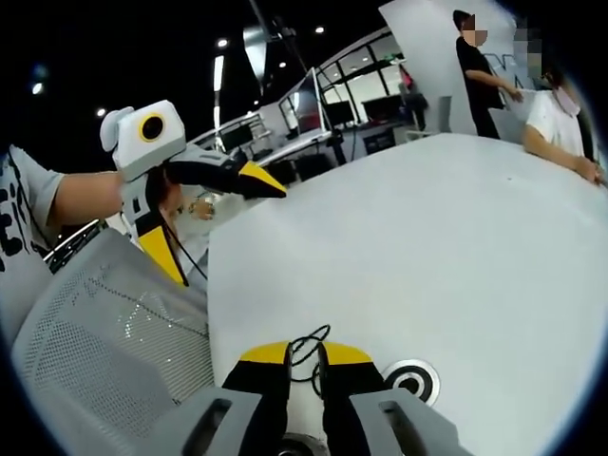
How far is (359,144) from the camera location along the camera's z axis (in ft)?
5.005

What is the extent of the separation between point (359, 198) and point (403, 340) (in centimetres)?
26.9

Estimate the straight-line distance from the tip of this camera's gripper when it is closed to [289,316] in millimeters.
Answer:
66

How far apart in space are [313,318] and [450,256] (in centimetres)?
15.3

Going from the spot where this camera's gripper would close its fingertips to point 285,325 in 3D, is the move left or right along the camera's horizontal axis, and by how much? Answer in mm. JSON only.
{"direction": "left", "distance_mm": 24}

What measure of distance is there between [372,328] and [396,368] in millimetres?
49

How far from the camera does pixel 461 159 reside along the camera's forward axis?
34.8 centimetres

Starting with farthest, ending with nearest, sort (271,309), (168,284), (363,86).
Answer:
(363,86)
(168,284)
(271,309)

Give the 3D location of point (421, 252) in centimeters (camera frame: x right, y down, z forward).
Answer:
(12.2, 1.1, 18.9)

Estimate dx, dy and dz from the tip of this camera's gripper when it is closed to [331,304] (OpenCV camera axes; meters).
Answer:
(0.019, -0.003, 0.057)

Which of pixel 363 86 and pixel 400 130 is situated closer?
pixel 400 130

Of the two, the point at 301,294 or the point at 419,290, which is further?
the point at 301,294

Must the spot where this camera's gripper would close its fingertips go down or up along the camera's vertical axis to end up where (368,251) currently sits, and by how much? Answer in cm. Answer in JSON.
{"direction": "up", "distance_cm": 5.0}

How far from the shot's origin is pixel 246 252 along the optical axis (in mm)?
329

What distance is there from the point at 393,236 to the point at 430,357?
6.02 inches

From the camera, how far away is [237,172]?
0.158 m

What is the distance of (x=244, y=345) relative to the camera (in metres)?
0.173

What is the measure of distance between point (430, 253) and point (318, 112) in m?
0.528

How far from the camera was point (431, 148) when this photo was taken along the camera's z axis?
0.473 metres

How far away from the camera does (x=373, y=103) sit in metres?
1.922

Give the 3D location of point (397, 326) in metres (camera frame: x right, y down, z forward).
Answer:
(0.072, 0.067, 0.138)

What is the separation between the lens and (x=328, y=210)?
1.141ft

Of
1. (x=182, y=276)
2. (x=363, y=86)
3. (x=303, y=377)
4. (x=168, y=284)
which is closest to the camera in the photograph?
(x=182, y=276)

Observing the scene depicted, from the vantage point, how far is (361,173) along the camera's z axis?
45.6cm

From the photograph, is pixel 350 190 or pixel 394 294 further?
pixel 350 190

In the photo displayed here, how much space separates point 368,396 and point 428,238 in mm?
199

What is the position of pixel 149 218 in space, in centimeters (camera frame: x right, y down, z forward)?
(-11.3, -1.6, 11.3)
